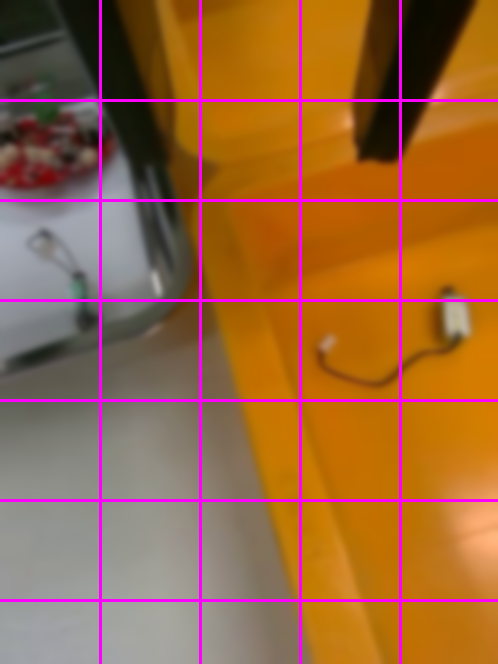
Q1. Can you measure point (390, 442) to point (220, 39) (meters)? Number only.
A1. 0.322

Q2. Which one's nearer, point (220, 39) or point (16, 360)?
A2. point (16, 360)

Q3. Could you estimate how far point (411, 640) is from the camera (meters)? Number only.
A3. 0.148

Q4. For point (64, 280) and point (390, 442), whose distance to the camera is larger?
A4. point (64, 280)

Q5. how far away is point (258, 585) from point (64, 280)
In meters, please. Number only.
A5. 0.186

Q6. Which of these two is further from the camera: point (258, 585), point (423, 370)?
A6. point (423, 370)

